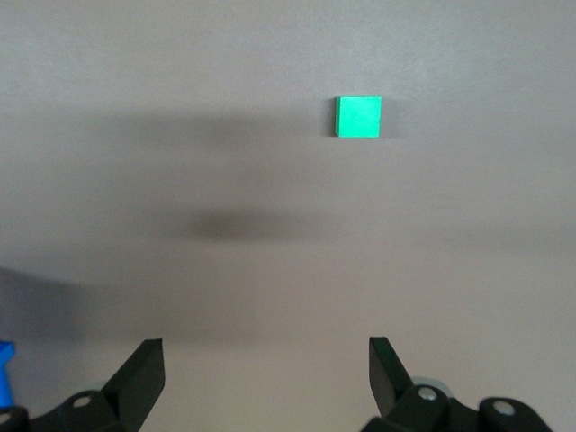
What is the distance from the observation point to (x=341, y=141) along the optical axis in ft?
1.109

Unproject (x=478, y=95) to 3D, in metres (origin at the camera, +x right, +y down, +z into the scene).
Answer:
(0.174, -0.112, 0.319)

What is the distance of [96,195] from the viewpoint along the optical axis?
0.368 m

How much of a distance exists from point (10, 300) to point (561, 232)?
0.628 metres

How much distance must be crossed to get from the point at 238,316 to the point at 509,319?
12.32 inches

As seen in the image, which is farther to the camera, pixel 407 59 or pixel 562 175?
pixel 562 175

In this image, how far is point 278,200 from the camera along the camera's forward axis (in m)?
0.360

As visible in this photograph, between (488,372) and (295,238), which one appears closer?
(295,238)

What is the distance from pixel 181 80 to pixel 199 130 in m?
0.048

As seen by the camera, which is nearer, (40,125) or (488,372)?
(40,125)

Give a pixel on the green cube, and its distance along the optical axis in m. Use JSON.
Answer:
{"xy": [359, 118], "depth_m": 0.304}

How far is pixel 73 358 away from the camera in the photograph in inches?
17.44

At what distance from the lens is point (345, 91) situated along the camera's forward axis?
323mm

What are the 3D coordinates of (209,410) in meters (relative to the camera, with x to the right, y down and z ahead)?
(-0.108, 0.258, 0.461)

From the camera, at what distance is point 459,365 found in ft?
1.374

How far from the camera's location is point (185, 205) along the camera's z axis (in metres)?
0.367

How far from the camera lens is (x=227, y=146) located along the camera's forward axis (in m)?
0.344

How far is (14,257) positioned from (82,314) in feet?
0.325
